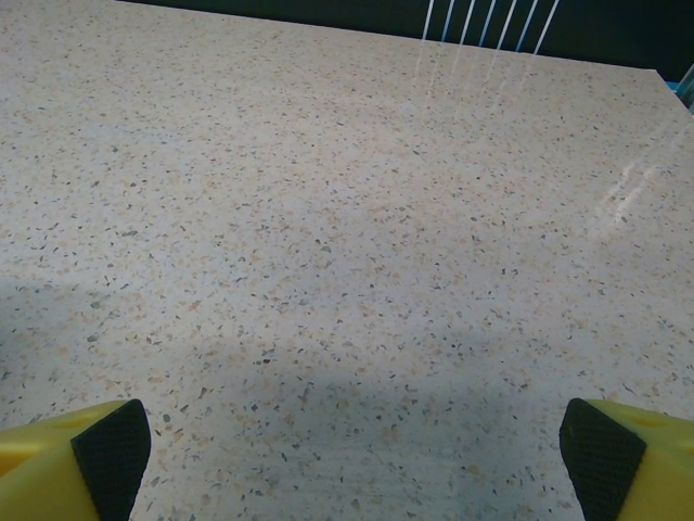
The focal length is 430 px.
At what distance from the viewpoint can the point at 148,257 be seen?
209 millimetres

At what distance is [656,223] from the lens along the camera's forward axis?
0.266 meters

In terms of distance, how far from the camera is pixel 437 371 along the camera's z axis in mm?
186

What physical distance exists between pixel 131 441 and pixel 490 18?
18.13 inches

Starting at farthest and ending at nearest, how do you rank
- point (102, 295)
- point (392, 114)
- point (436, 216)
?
1. point (392, 114)
2. point (436, 216)
3. point (102, 295)

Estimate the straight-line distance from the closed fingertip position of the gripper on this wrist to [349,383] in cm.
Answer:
8.6

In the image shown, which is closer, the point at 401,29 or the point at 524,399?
the point at 524,399

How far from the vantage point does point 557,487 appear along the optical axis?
16.0 centimetres

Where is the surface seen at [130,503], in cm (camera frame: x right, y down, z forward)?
(-4.5, 5.0, 8.7)

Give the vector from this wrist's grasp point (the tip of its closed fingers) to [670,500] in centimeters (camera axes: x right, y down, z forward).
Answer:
(4.7, 0.1, -3.0)

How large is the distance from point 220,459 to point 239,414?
18 millimetres

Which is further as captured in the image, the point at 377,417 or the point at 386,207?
the point at 386,207

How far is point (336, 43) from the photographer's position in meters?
0.384

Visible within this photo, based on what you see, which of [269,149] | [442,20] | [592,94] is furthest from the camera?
[442,20]

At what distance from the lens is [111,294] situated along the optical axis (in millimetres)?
194

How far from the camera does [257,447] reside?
159 millimetres

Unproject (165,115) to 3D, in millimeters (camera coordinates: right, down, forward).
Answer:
(-125, -102, 287)

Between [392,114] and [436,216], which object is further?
[392,114]

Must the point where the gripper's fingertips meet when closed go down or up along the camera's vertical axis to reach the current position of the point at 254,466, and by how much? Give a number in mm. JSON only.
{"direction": "down", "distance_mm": 39}

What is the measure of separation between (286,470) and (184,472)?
3.6 cm

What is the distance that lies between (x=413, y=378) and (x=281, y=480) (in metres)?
0.067

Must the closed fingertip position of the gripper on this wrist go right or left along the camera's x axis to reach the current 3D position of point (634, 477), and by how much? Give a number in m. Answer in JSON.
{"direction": "right", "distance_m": 0.047}

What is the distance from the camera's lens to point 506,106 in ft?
1.123

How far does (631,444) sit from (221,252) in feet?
0.613

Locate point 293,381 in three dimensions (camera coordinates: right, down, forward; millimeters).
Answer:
(-23, 48, 176)

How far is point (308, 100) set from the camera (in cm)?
31.8

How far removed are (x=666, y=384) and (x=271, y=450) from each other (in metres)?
0.178
